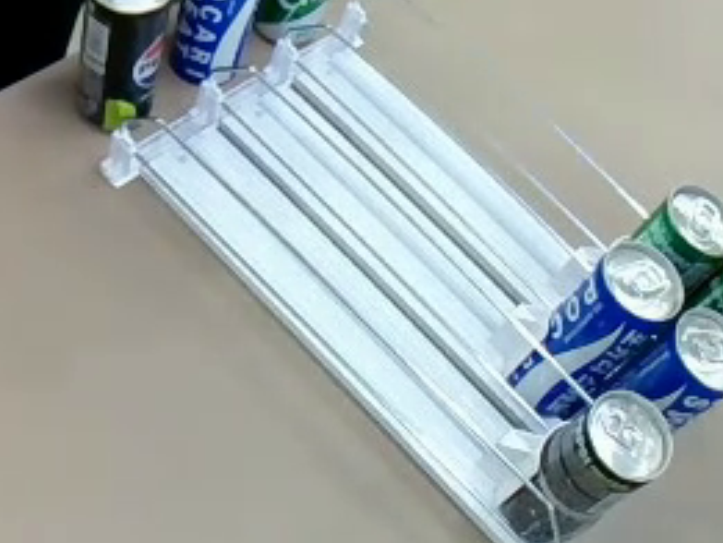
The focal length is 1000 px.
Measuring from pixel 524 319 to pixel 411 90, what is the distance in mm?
208

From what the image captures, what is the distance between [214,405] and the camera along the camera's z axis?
1.920ft

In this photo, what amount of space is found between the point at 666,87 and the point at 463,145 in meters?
0.251

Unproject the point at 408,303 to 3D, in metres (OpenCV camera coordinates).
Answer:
(0.031, 0.020, 0.659)

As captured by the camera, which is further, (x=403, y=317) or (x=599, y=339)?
(x=403, y=317)

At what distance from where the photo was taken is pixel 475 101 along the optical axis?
0.789 meters

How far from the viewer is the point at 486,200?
72.9 cm

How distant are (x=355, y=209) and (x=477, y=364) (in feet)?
0.442

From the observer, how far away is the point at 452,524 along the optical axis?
59.5 cm

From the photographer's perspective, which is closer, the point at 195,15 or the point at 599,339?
the point at 599,339

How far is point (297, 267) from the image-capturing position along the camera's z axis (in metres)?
0.646

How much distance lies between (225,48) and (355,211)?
147mm

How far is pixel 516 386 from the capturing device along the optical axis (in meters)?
0.642

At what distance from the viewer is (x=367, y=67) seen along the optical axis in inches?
29.88

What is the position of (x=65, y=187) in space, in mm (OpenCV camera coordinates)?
(-190, -57, 630)

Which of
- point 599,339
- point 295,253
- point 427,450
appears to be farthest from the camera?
point 295,253

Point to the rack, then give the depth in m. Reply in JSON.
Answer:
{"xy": [372, 198], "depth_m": 0.696}

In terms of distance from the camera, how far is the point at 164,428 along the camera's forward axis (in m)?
0.568
